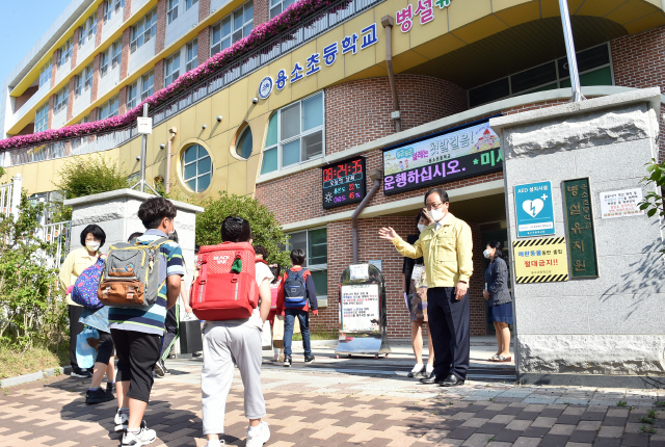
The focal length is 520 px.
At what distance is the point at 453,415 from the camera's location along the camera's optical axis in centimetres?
392

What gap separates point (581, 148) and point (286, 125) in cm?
1150

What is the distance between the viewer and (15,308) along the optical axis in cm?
697

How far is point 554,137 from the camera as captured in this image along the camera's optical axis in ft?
17.3

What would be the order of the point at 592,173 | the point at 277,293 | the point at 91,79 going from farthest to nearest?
the point at 91,79
the point at 277,293
the point at 592,173

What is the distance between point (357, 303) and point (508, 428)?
5.69 meters

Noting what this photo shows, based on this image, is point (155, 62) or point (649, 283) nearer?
point (649, 283)

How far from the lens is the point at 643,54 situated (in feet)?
36.6

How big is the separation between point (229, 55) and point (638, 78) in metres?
12.4

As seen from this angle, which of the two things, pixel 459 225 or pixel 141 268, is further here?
pixel 459 225

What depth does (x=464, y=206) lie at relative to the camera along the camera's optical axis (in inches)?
473

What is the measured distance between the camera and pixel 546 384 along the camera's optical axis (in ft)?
16.5

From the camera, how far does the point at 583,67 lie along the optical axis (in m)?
12.3

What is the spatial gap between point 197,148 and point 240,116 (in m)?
3.11

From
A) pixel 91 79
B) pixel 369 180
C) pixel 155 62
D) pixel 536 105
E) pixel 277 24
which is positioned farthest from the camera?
pixel 91 79

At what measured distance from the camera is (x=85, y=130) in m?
26.1

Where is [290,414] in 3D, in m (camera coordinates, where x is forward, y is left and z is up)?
(4.21, 0.34, -1.54)

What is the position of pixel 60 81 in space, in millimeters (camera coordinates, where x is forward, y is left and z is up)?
(33688, 17542, 9157)

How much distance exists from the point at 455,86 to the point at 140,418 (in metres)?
13.1

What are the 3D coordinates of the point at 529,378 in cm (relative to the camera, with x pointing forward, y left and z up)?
(510, -192, -152)

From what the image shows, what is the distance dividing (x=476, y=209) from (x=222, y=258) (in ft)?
32.1

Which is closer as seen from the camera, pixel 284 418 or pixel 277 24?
pixel 284 418

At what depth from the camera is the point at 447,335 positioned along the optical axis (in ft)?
18.1
